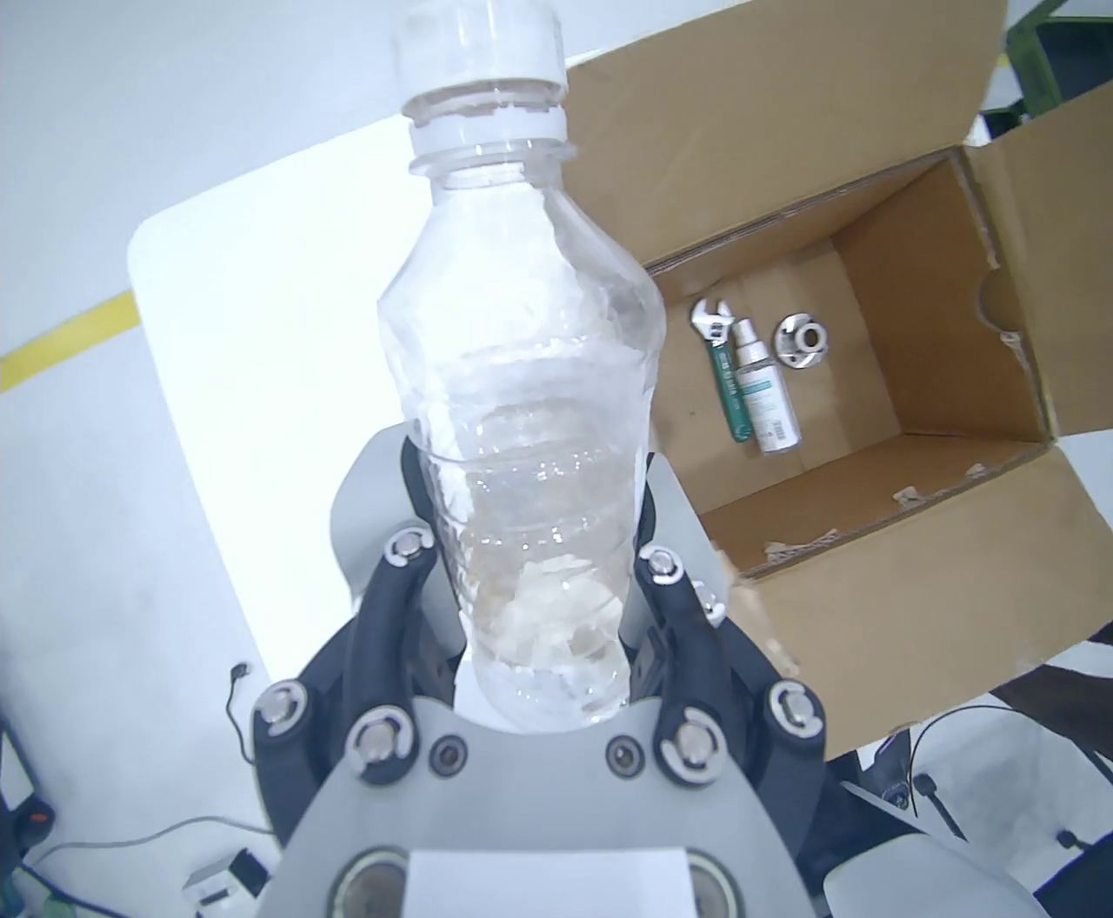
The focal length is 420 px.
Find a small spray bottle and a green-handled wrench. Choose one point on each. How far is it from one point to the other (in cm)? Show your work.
Small spray bottle: at (763, 390), depth ≈ 41.0 cm
Green-handled wrench: at (716, 323), depth ≈ 43.1 cm
Difference in the image plane ≈ 8.3 cm
Depth difference = 43.1 − 41.0 = 2.1 cm
Distance = √(difference in the image plane² + depth difference²) = √(8.3² + 2.1²) = 8.6 cm
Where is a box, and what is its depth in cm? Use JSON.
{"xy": [775, 154], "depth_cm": 25.2}
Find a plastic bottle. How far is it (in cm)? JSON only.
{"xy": [523, 333], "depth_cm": 8.6}
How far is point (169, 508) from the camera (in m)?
1.10
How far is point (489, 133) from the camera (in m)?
0.08
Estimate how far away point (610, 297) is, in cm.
9.0
